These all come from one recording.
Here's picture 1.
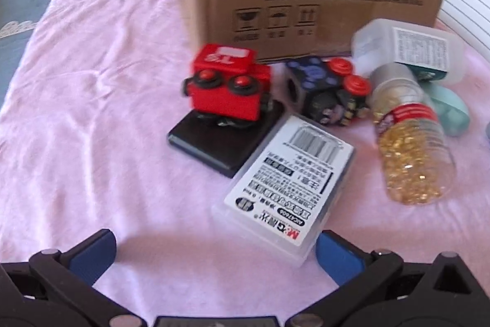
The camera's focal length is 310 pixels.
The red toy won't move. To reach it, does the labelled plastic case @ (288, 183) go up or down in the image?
up
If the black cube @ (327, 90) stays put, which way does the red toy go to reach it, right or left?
right
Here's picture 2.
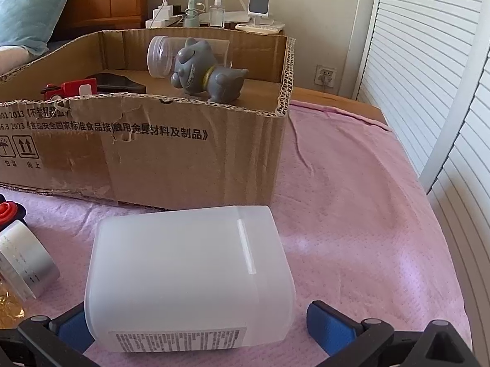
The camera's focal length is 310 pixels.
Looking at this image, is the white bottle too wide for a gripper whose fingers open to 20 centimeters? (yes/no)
no
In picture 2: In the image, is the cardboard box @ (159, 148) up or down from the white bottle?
up
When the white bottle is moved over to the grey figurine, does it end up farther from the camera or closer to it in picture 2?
farther
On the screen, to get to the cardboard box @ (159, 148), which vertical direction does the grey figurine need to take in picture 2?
down
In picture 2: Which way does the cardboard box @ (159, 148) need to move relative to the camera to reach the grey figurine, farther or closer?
farther
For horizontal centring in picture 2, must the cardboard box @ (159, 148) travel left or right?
right
